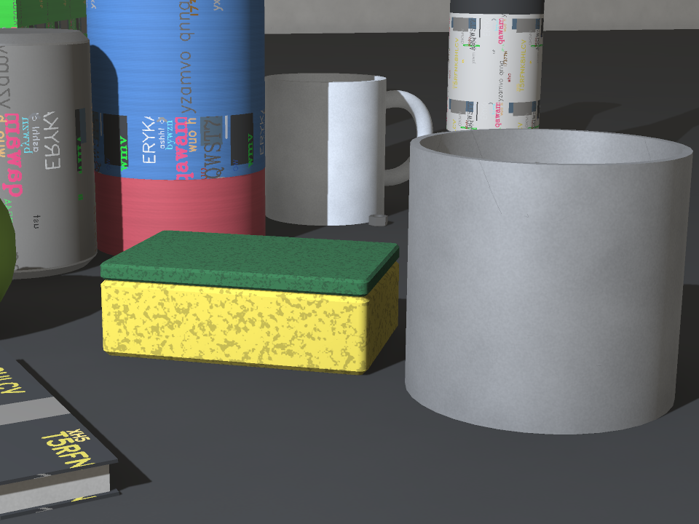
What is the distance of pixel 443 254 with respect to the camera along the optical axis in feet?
1.24

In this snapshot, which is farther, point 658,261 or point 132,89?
point 132,89

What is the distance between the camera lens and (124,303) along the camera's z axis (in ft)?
1.43

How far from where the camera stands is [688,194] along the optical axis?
38.2cm

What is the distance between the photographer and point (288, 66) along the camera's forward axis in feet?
6.39

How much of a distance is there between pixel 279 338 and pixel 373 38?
2555 mm

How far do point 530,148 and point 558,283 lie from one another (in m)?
0.09

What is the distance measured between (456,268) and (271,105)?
0.34 metres

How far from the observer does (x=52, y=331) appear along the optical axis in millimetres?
474

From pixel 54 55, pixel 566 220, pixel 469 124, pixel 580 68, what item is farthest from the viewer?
pixel 580 68

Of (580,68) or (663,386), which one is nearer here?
(663,386)

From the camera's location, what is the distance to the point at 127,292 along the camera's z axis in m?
0.43

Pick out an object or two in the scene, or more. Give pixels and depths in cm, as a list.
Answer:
- nut (378, 220): 68.3 cm
- mug (545, 277): 36.1 cm

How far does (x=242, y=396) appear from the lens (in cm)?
40.3

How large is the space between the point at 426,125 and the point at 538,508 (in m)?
0.44

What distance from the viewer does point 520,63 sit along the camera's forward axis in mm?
763

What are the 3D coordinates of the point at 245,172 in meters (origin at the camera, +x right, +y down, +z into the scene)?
(-0.051, -0.045, 0.604)

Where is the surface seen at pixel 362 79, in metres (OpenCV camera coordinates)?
(0.008, -0.108, 0.724)
